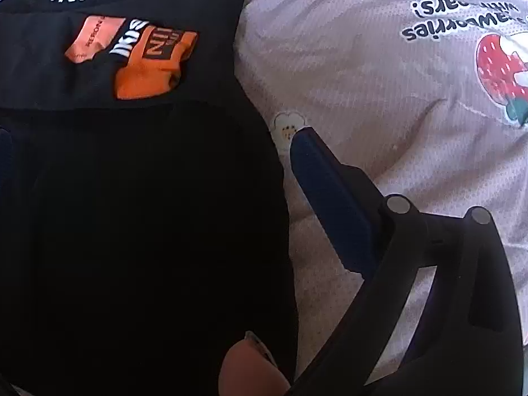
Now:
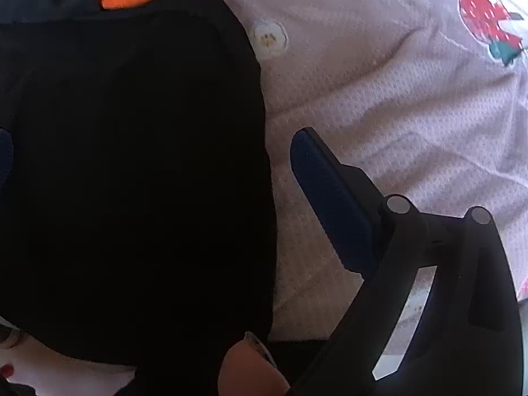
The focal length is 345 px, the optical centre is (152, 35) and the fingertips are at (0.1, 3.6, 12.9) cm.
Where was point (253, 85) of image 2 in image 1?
[276, 185]
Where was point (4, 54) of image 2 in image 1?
[17, 145]
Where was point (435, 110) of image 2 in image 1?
[453, 195]
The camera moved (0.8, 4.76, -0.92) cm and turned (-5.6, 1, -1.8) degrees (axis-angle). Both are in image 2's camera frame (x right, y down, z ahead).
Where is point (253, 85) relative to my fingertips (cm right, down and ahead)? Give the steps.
Match in image 1: (276, 185)
Lens distortion: too large to triangulate
Depth by eye ≈ 20.1 cm
Right of the camera ≈ 6.1 cm
Down from the camera ≈ 3.0 cm
Offset = (right, down, depth) − fingertips = (6.1, 3.0, 20.1) − (0.1, 3.6, 12.9) = (6.0, -0.6, 7.2) cm
Between the fingers? no
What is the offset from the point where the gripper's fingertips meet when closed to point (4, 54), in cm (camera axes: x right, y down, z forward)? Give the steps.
Match in image 1: (17, 145)
Lens distortion: too large to triangulate
Depth by eye ≈ 28.2 cm
Right of the camera ≈ -12.9 cm
Down from the camera ≈ 1.7 cm
Offset = (right, down, depth) − fingertips = (-12.9, 1.7, 28.2) − (0.1, 3.6, 12.9) = (-13.0, -1.9, 15.3) cm
Between the fingers? no
